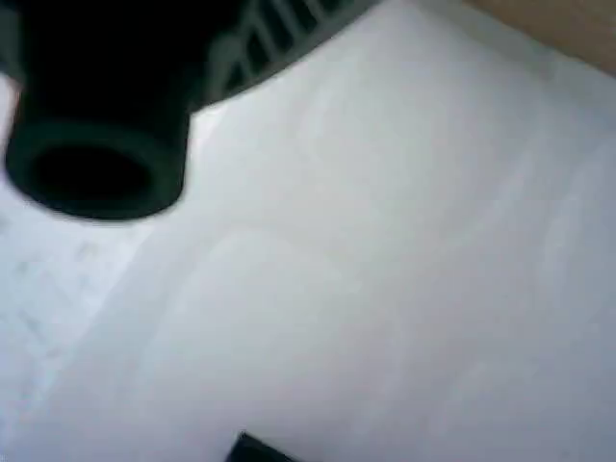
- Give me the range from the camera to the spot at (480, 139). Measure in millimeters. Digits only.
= 236
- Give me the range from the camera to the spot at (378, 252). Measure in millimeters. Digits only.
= 241
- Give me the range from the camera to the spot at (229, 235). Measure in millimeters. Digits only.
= 233
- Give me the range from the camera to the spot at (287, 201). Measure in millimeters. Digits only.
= 235
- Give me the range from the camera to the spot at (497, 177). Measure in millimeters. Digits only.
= 238
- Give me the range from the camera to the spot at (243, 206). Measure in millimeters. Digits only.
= 232
